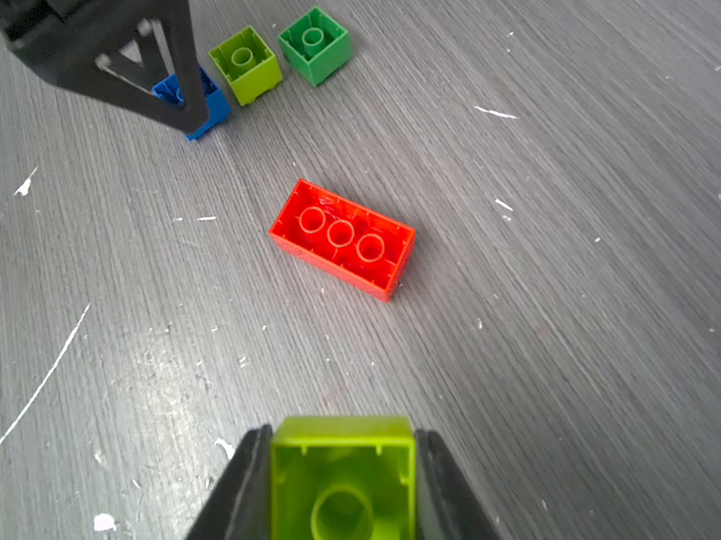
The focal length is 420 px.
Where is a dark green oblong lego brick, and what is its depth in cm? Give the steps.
Location: (317, 41)
Opposite edges: (296, 20), (337, 69)
Size in pixels = √((337 - 296)² + (69 - 20)²) = 64 px
Real size ≈ 3.9 cm
Depth = focal length × real size / size in pixels = 420 × 3.9 / 64 = 25.6 cm
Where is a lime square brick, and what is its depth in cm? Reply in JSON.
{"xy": [345, 485], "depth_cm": 8.4}
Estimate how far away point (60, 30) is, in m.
0.160
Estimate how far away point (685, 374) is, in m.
0.176
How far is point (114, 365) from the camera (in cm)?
21.2
